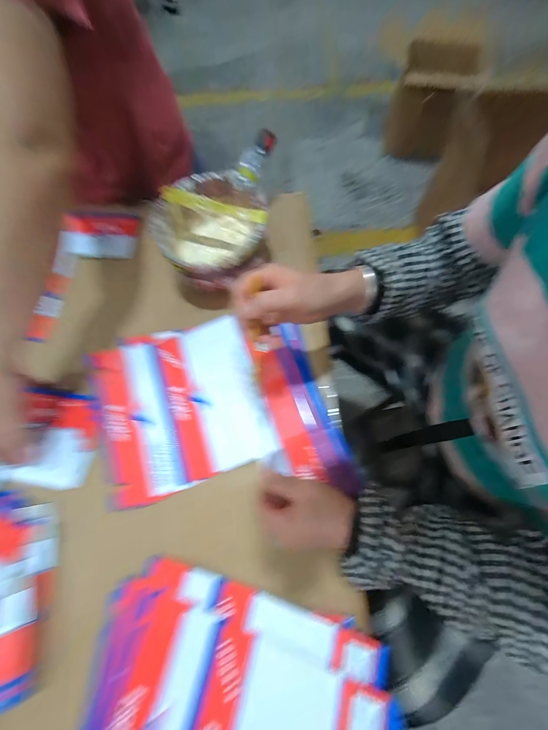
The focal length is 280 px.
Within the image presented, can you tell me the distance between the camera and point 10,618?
0.329 meters

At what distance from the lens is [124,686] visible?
311 mm

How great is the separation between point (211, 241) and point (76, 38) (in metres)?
0.292

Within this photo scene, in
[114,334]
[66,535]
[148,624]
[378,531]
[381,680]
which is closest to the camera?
[378,531]

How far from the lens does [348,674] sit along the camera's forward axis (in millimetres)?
302

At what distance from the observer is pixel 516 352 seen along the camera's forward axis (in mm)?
218

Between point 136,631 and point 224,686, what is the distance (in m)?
0.117

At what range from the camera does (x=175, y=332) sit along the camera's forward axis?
472mm

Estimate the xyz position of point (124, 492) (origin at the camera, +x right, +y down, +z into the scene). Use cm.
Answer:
(-20.9, 17.8, 38.8)

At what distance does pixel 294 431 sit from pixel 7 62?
618 millimetres

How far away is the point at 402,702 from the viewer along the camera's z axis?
0.975 feet

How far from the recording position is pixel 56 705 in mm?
305

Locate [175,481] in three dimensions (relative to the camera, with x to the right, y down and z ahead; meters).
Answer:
(-0.137, 0.164, 0.389)

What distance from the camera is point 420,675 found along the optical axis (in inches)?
12.09

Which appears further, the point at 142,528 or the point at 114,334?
the point at 114,334

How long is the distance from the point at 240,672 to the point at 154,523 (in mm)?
192

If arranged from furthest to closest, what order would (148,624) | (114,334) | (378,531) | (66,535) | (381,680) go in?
(114,334) > (66,535) > (148,624) > (381,680) > (378,531)

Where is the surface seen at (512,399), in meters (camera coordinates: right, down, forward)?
(0.197, 0.029, 0.230)

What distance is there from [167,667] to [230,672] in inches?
2.91

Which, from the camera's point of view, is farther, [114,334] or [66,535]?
[114,334]

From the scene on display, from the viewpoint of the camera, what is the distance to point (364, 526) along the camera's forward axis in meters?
0.265

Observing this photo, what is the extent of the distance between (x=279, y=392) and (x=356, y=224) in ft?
4.704

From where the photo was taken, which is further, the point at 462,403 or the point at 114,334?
the point at 114,334
